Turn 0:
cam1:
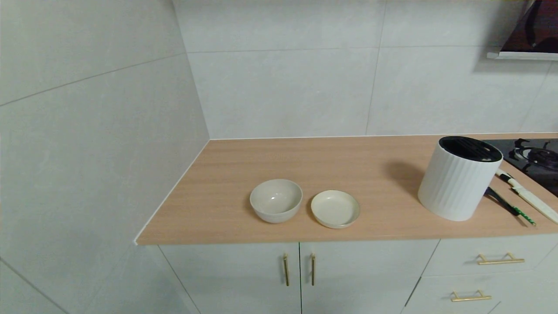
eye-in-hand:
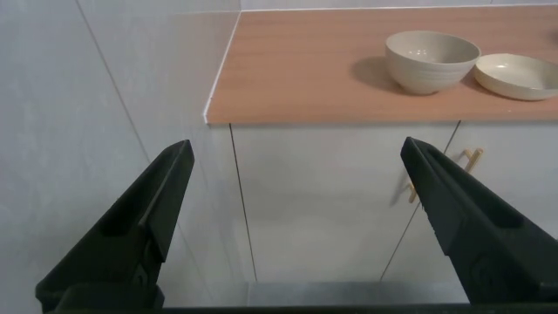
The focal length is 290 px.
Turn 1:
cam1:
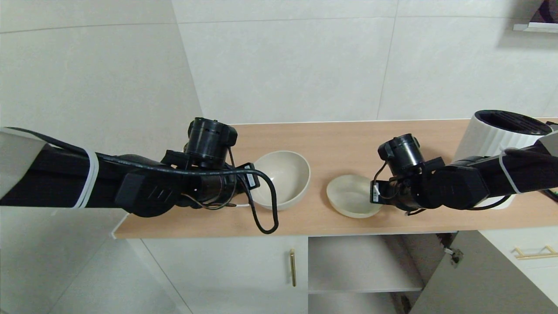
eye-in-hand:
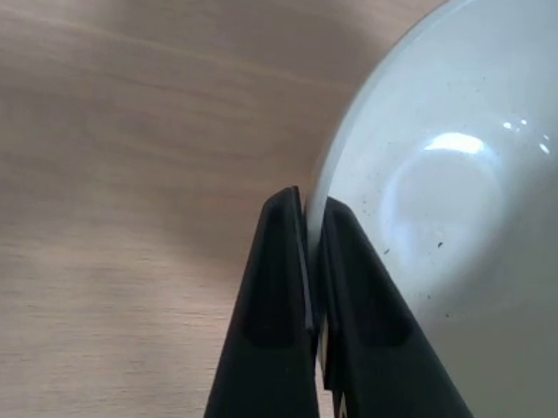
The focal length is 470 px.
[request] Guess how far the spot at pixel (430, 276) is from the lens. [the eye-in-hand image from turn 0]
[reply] approximately 887 millimeters
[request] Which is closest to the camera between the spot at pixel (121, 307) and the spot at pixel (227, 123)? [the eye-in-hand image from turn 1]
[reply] the spot at pixel (121, 307)
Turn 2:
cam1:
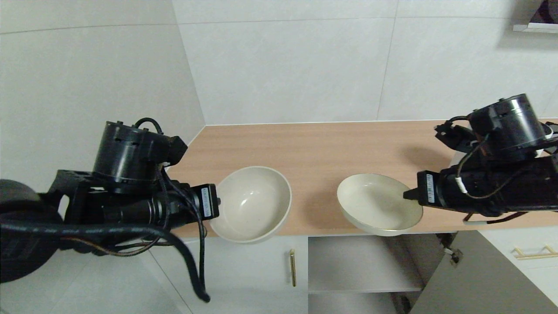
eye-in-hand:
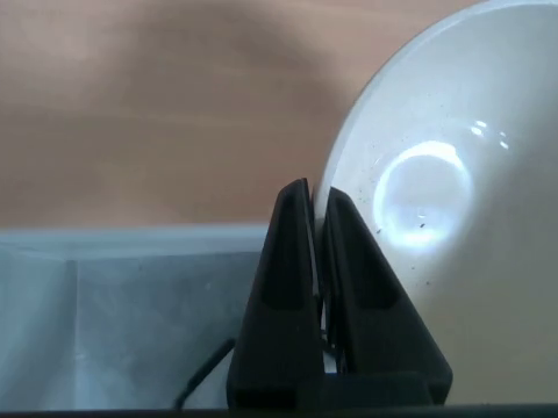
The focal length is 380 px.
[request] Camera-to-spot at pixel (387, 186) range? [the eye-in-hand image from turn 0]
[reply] approximately 556 millimeters
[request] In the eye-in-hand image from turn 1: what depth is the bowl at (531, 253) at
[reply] approximately 177 millimeters
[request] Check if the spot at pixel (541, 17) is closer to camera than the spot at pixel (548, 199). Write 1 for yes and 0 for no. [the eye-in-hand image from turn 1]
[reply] 1
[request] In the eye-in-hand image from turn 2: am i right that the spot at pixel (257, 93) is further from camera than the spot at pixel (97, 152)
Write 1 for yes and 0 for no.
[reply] 1
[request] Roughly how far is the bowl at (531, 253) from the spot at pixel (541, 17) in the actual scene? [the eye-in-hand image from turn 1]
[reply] approximately 89 millimeters
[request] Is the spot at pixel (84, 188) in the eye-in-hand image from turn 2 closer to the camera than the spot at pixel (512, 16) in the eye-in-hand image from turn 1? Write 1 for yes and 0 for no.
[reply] 0
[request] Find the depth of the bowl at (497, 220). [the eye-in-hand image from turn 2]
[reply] approximately 172 millimeters
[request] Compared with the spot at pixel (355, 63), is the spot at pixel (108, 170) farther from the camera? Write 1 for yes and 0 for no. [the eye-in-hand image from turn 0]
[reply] 0
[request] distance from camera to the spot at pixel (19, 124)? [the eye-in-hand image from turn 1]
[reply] approximately 140 millimeters
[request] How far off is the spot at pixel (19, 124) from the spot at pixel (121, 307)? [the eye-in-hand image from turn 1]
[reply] approximately 64 millimeters
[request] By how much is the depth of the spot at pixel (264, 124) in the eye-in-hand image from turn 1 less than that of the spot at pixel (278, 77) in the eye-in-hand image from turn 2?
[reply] 44 millimeters
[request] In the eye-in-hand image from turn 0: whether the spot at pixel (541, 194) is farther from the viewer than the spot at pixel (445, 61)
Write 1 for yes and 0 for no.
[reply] 1
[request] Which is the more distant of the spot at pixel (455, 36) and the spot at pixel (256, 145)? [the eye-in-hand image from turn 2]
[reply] the spot at pixel (256, 145)
